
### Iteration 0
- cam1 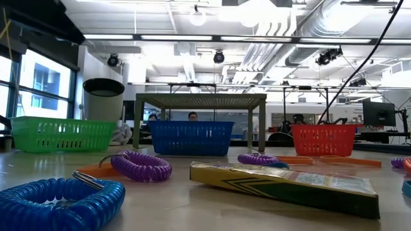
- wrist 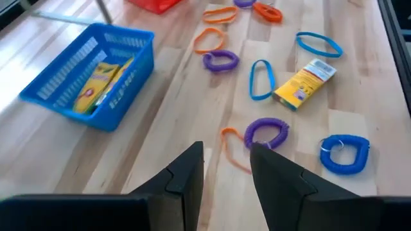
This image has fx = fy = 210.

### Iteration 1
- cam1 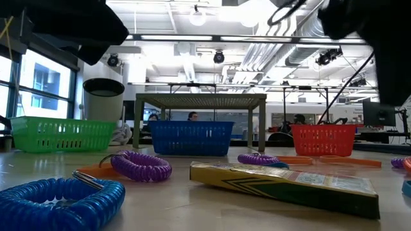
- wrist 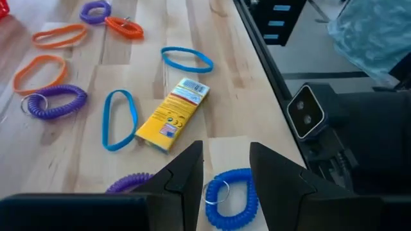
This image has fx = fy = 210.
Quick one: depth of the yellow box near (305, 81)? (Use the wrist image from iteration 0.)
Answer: Around 27.8 cm.
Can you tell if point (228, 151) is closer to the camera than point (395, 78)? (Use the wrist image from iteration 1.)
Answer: Yes.
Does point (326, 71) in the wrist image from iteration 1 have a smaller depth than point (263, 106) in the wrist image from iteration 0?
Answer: No.
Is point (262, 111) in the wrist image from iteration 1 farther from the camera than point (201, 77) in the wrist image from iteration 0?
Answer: No.
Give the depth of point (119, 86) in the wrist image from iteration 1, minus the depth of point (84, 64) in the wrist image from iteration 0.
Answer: -6.3 cm.
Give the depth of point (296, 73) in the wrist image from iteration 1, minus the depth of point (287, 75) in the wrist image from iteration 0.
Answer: 134.9 cm.
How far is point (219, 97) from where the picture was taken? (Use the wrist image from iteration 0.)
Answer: Around 29.2 cm.
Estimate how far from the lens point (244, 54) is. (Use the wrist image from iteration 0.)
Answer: Around 33.6 cm.
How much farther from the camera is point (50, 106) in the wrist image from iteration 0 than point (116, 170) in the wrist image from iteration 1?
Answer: 5.3 cm.
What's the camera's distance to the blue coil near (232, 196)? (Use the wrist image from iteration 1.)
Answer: Around 18.3 cm.
